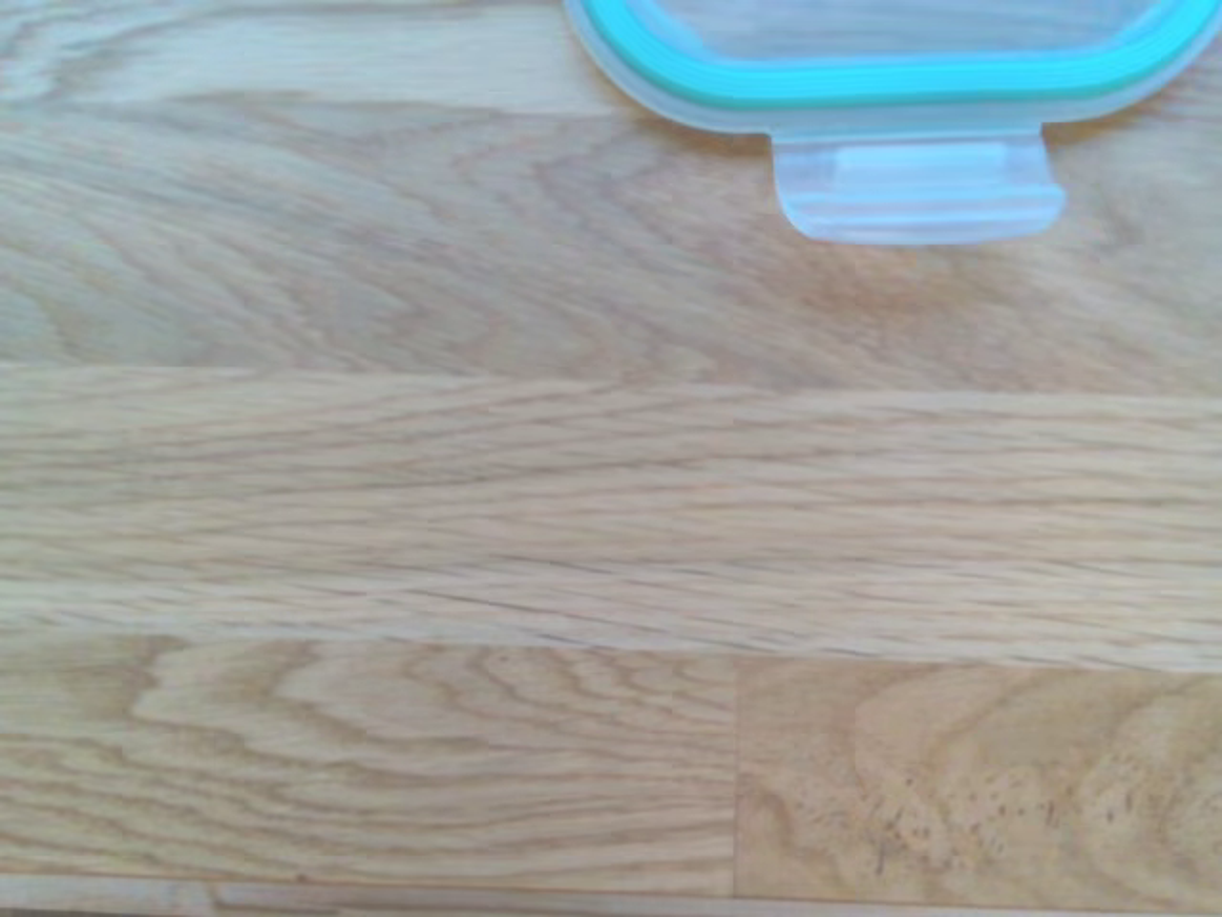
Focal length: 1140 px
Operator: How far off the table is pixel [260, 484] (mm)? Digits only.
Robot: 0
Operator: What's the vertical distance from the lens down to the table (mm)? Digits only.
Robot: 217
